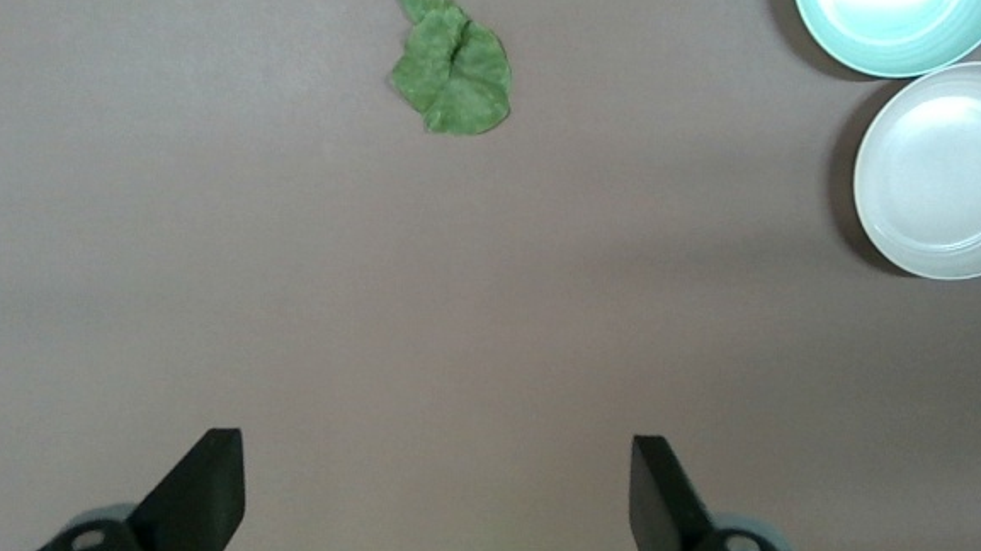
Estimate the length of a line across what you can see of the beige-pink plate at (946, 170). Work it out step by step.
Real size ≈ 18.9 cm
Edge pixels: (935, 73), (935, 279)
Size in pixels = 279 - 73 = 206 px
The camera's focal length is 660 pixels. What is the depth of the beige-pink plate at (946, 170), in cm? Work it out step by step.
Depth = focal length · real size / size in pixels = 660 · 18.9 / 206 = 60.6 cm
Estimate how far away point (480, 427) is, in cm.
66.6
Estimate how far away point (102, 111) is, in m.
0.610
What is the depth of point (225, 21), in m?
0.594
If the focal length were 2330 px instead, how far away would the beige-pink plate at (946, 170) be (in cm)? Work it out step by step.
Depth = focal length · real size / size in pixels = 2330 · 18.9 / 206 = 213.8 cm
